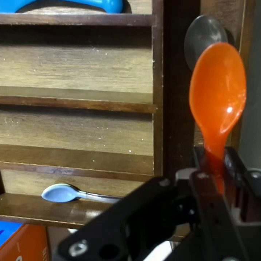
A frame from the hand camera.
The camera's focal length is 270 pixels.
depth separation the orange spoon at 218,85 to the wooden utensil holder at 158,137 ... 8.9 cm
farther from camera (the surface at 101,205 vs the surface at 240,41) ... the surface at 101,205
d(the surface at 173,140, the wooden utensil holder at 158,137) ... 5.1 cm
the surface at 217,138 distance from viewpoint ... 15.2 cm
